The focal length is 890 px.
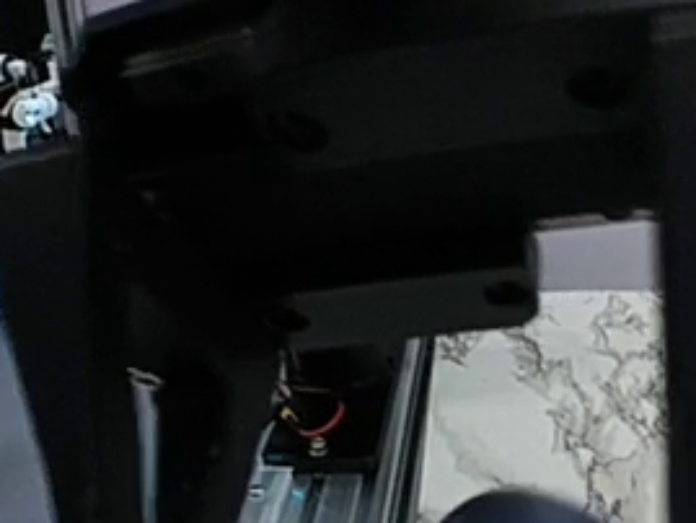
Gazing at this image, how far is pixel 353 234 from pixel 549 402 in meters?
0.43

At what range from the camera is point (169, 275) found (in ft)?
0.43

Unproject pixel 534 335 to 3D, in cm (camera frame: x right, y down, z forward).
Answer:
(13.4, 5.3, 63.2)

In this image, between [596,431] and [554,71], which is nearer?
[554,71]

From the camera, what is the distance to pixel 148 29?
13.3 centimetres

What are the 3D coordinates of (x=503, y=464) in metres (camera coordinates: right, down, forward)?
(0.087, 0.114, 0.489)

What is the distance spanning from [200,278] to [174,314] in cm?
1.1

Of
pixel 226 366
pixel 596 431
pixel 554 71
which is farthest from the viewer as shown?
pixel 596 431

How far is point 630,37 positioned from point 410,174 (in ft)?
0.15

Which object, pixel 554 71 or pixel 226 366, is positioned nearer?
pixel 554 71

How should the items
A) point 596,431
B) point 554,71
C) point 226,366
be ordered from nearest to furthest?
point 554,71 → point 226,366 → point 596,431

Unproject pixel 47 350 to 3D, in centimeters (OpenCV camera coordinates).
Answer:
(-3.9, 1.1, 11.0)

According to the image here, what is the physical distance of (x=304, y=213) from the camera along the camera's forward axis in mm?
144

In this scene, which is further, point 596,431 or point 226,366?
point 596,431

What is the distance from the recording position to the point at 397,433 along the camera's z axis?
53.4 centimetres

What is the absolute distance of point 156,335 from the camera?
0.13 meters

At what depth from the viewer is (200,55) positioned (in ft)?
0.42

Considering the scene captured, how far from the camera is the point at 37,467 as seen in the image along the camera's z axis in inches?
21.27

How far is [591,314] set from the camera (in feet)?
2.15

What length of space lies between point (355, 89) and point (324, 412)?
0.45 metres

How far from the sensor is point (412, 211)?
0.14 metres

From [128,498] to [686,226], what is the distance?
0.245 ft
